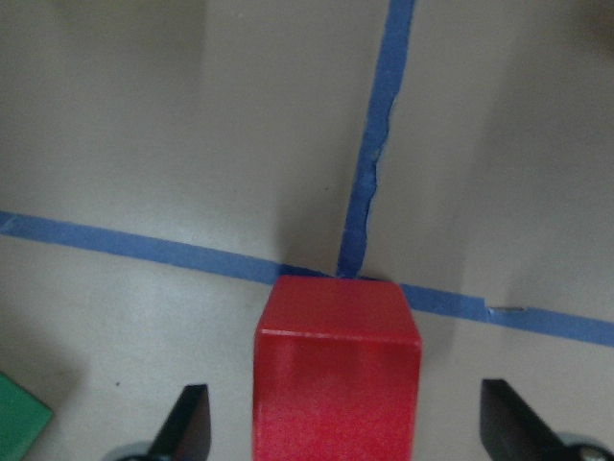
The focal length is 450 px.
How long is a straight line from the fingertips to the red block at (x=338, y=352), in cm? Looks like 3.8 cm.
